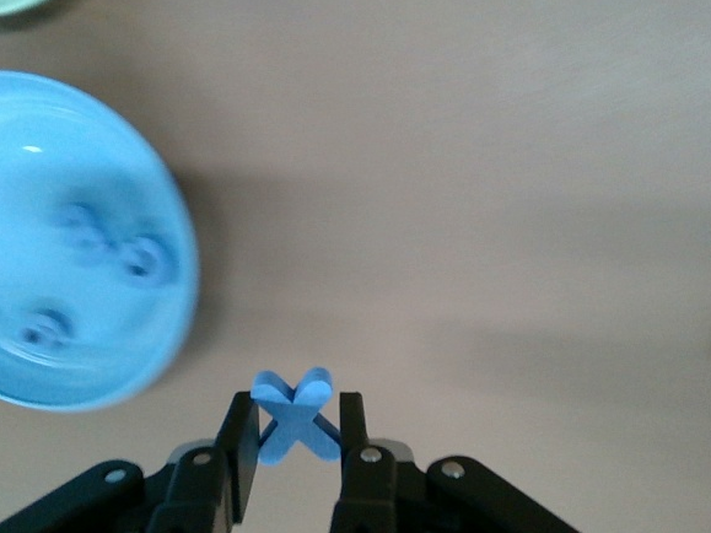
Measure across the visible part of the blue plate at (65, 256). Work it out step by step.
True size ~ 19.3 cm
Edge pixels: (65, 85), (65, 409)
Size in pixels = 409 - 85 = 324 px
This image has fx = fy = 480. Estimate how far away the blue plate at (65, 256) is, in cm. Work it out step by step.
Distance = focal length * true size / size in pixels = 480 * 19.3 / 324 = 28.6 cm
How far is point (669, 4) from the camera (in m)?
0.23
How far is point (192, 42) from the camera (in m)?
0.26
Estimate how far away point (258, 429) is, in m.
0.15
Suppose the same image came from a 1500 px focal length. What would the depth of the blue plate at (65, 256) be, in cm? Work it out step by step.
Distance = focal length * true size / size in pixels = 1500 * 19.3 / 324 = 89.4 cm
